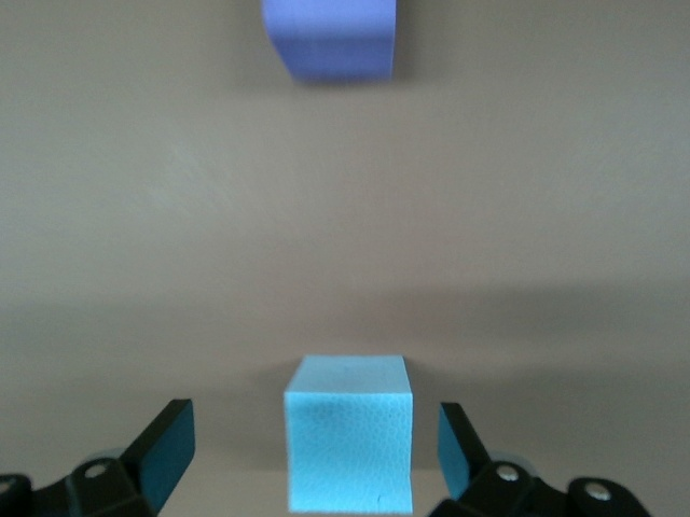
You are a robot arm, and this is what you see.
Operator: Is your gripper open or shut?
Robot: Your gripper is open, with its two fingers apart.
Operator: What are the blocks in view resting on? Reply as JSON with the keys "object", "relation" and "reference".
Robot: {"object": "blocks", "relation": "on", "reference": "plain grey-beige surface"}
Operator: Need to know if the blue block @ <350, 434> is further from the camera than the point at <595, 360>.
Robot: nope
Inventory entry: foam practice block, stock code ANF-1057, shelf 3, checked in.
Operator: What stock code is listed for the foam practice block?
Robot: The stock code listed is ANF-1057.
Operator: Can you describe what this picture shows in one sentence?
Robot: A light blue block sits between two black gripper fingers with blue inner pads, and a violet-blue block is partly visible at the top, on a plain grey-beige surface.
